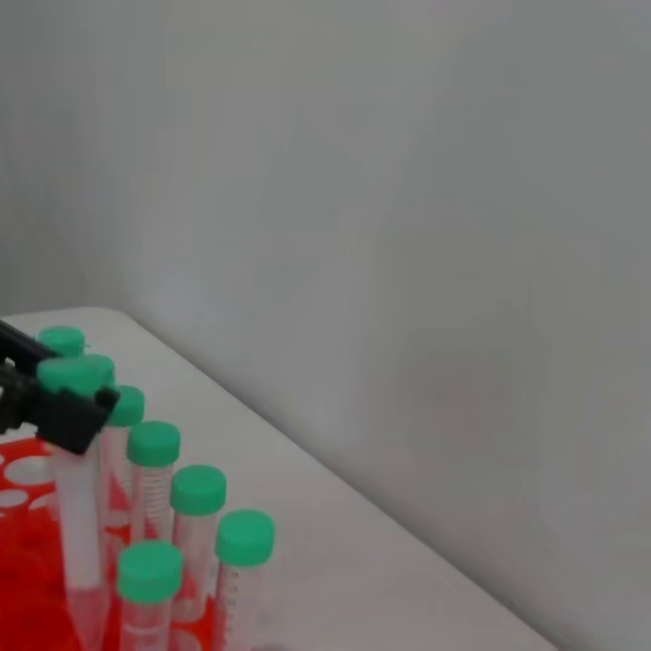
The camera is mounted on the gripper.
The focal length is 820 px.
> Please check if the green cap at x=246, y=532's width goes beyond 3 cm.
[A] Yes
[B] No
[B]
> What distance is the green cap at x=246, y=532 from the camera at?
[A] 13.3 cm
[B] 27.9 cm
[B]
